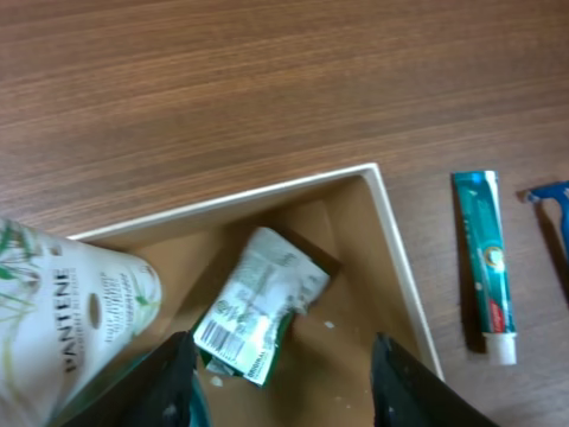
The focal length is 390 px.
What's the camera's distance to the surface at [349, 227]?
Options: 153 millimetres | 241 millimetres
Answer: 241 millimetres
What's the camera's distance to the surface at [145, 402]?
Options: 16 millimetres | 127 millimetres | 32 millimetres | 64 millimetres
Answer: 64 millimetres
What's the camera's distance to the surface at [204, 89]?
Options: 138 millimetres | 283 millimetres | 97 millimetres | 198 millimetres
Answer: 283 millimetres
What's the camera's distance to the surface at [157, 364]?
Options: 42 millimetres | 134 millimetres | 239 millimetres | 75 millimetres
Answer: 75 millimetres
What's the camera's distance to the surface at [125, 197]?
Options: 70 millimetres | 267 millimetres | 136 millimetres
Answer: 267 millimetres
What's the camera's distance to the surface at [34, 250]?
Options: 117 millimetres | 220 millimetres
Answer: 117 millimetres
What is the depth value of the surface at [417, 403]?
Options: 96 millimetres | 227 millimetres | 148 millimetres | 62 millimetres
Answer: 62 millimetres
